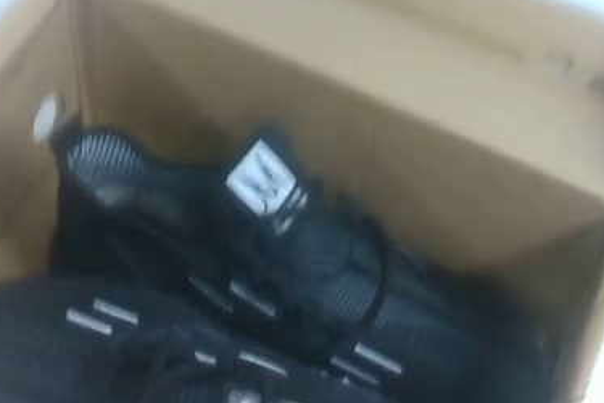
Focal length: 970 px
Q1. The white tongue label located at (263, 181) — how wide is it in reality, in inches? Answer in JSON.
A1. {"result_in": 1.1}

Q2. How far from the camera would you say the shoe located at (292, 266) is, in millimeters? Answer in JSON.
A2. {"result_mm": 467}

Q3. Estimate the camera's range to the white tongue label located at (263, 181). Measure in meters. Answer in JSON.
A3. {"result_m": 0.459}

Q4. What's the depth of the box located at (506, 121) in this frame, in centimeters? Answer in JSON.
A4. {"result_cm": 48.9}

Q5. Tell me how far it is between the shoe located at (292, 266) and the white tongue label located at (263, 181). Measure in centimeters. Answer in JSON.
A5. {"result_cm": 4.5}

